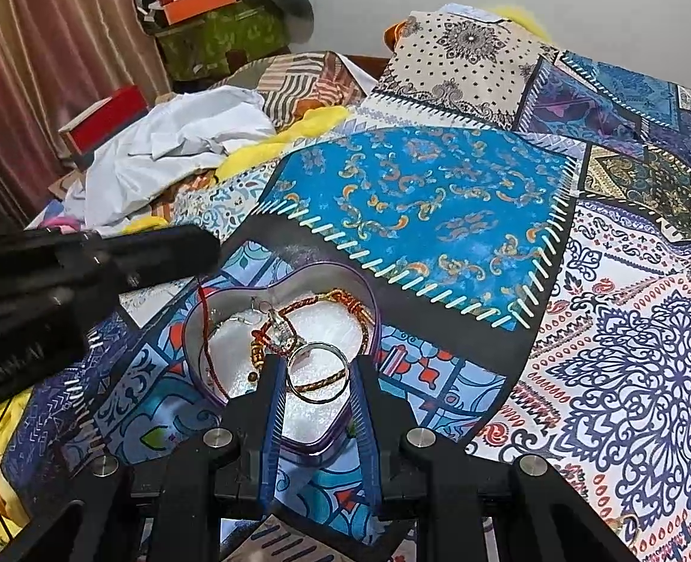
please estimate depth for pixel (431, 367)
19.0 centimetres
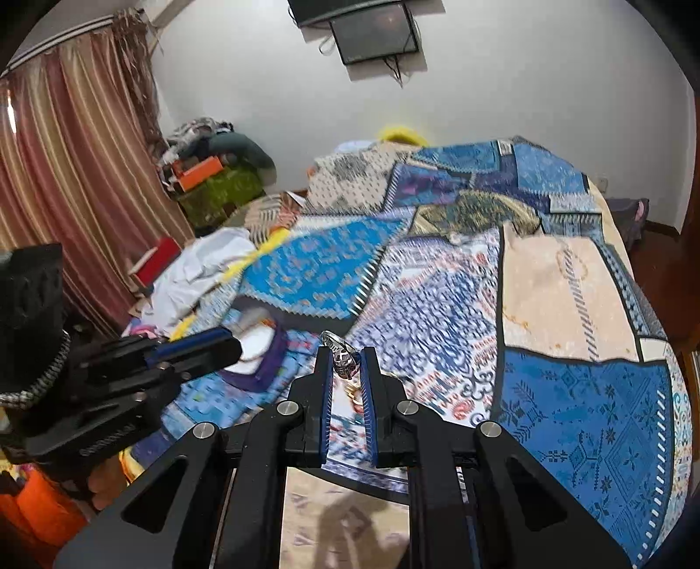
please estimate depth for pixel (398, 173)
63.3 centimetres
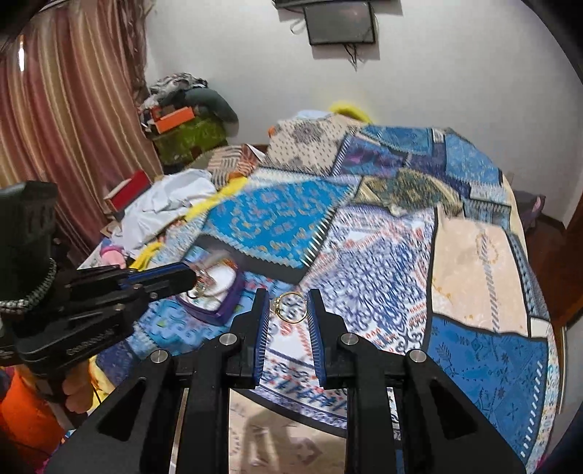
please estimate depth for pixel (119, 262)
60.0 centimetres
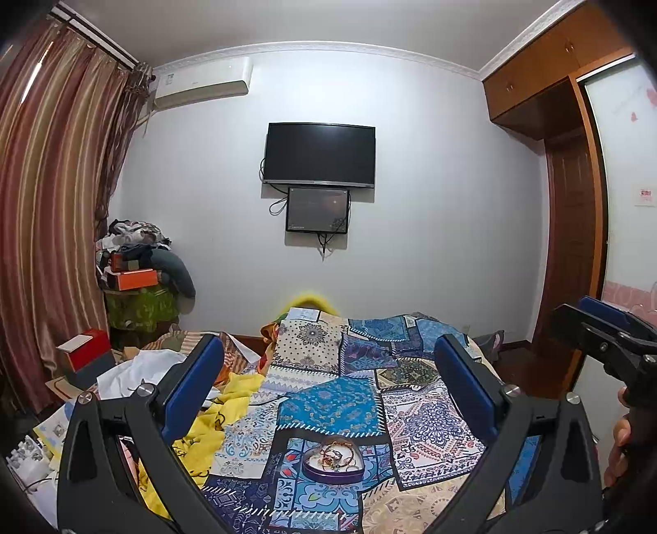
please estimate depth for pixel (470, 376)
9.5 centimetres
